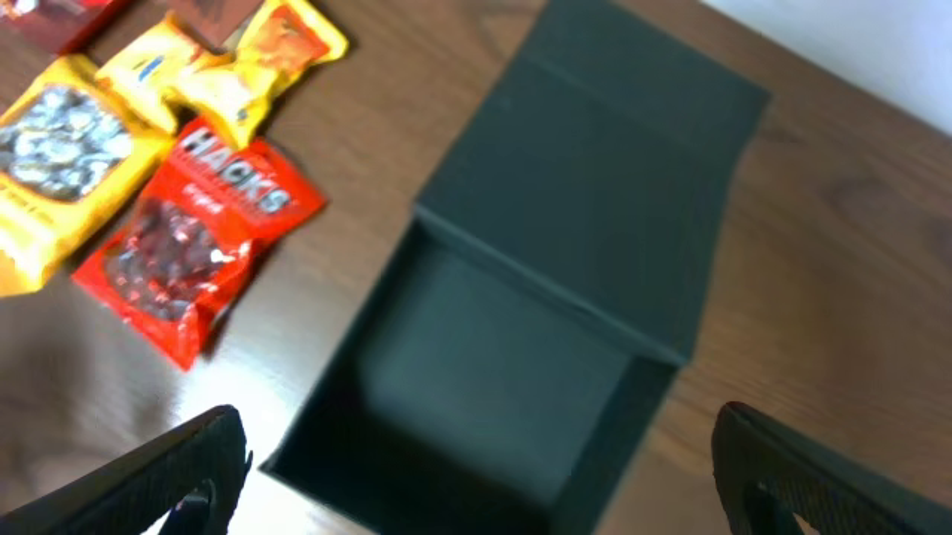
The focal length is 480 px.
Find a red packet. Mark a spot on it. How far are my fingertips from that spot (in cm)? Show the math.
Where the fingertips would meet: at (470, 442), depth ≈ 9.5 cm
Red packet: at (226, 199), depth ≈ 34.1 cm
Forward = object depth - fingertip depth = 34.1 - 9.5 = 24.6 cm
Right of the fingertips ≈ -17.4 cm
Down from the fingertips ≈ -8.1 cm
Distance = √(forward² + right² + down²) = √(24.6² + (-17.4)² + (-8.1)²) = 31.2 cm
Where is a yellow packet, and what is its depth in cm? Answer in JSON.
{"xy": [81, 150], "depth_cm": 33.8}
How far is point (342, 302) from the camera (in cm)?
37.0
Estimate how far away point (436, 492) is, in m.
0.365
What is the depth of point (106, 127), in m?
0.343
